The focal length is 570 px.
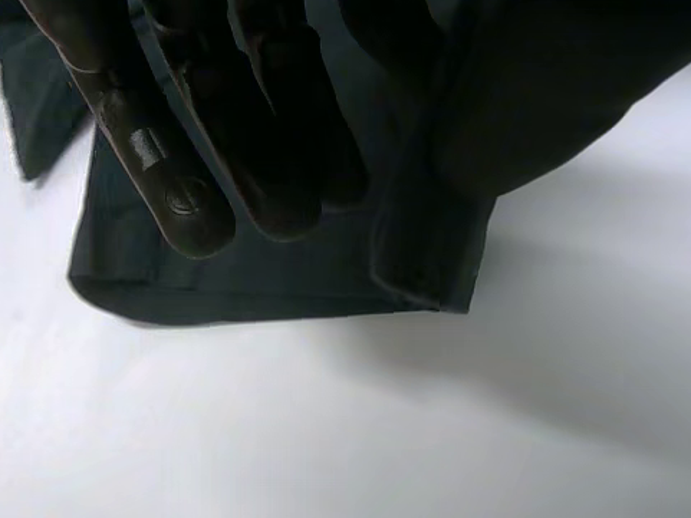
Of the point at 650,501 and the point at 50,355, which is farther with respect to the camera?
the point at 50,355

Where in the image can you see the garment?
[434,259]

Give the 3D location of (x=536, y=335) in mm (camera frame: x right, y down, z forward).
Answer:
(62, 25, 182)

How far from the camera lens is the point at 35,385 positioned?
30.8 centimetres

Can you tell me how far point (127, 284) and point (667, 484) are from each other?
24.6 centimetres

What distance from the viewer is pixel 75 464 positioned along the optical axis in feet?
0.891

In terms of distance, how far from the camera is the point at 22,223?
1.215ft

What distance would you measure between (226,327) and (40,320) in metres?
0.144

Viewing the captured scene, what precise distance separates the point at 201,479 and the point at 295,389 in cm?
5.5

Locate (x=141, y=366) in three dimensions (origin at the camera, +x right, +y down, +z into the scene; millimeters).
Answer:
(-97, 51, 269)

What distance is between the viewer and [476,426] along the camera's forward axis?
7.14 inches

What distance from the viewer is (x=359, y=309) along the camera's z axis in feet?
0.697

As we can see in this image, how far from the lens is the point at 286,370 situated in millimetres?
226

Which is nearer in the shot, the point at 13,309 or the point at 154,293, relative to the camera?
the point at 154,293

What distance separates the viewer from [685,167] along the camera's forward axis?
171 mm

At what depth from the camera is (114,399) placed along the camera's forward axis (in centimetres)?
27.2

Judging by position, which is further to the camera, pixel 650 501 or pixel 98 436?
pixel 98 436

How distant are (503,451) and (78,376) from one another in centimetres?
22.0
